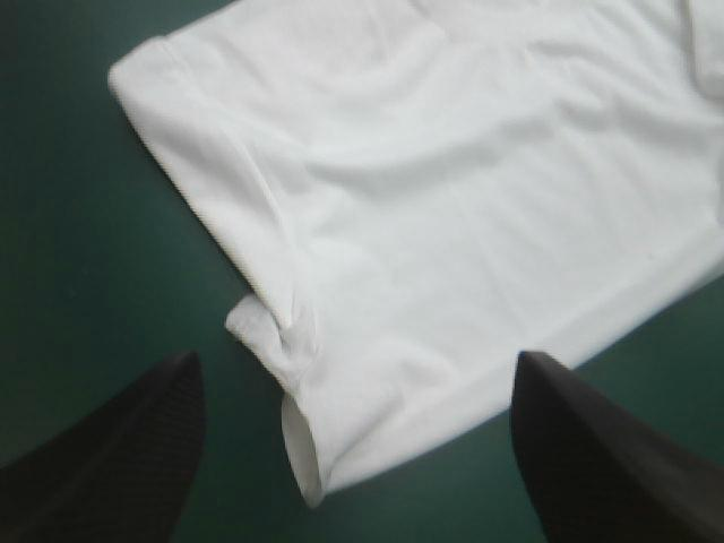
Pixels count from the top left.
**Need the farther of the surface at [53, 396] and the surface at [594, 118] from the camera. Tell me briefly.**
The surface at [594, 118], I'd say.

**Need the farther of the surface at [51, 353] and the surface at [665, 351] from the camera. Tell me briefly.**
The surface at [665, 351], I'd say.

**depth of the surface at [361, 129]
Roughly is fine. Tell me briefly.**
Around 14 inches.

